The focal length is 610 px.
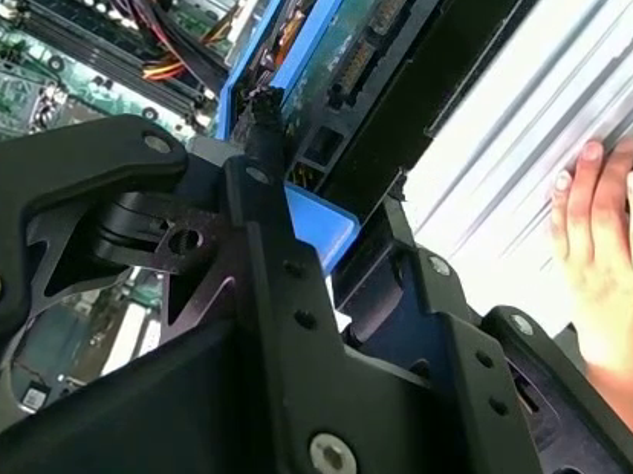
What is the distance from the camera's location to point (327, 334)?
0.272 ft

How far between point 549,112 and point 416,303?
0.398m

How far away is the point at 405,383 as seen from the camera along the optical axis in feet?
0.301

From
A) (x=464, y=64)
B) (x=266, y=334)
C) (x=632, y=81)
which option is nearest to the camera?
(x=266, y=334)

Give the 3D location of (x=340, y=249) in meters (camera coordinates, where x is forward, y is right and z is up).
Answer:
(0.129, 0.005, -0.003)

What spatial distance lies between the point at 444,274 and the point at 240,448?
0.070 m

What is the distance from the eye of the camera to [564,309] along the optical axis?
1.790 ft

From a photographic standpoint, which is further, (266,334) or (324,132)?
(324,132)

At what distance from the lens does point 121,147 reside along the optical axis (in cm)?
9.9

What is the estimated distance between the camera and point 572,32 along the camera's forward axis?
0.436 m

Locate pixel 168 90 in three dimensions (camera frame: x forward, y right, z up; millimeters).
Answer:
(422, -105, 104)

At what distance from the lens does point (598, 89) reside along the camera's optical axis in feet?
1.503

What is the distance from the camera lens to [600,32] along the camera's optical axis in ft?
1.432

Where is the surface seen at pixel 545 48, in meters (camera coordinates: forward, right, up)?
(0.440, 0.163, 0.135)

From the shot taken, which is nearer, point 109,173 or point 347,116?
point 109,173

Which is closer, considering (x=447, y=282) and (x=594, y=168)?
(x=447, y=282)

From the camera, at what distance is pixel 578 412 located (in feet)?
0.345

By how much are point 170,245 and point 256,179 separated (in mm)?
20

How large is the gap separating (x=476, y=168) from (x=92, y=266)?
42.4cm

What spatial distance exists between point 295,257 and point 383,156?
0.047 metres

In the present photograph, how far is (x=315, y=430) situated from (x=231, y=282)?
0.105 feet

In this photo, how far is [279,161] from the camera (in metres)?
0.126

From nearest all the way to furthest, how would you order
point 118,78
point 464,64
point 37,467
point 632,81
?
point 37,467 < point 464,64 < point 118,78 < point 632,81
